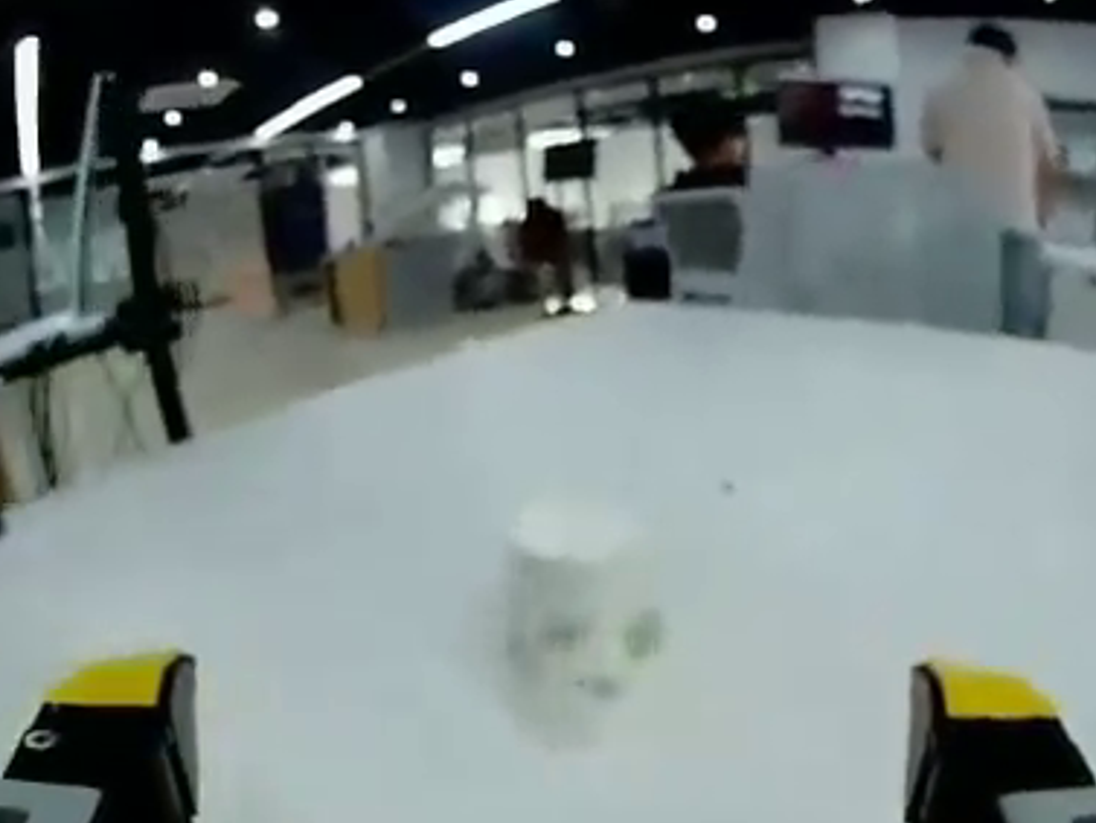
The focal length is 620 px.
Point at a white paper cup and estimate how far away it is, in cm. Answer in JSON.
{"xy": [582, 577], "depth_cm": 18.5}
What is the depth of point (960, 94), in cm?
152.1
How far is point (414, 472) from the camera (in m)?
0.456
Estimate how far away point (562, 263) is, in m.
5.576
